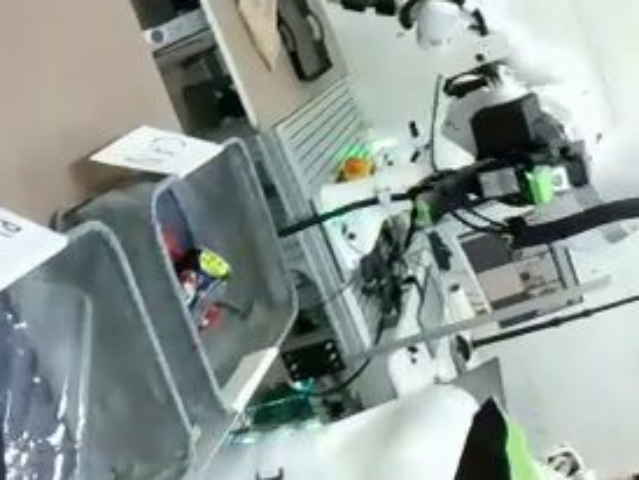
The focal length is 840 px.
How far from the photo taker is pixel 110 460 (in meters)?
0.694

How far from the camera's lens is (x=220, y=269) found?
2.980ft

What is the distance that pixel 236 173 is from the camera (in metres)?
1.049

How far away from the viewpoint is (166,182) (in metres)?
0.814

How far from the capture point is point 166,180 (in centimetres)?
81.9

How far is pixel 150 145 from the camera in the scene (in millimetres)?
866

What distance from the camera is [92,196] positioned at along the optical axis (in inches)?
30.08
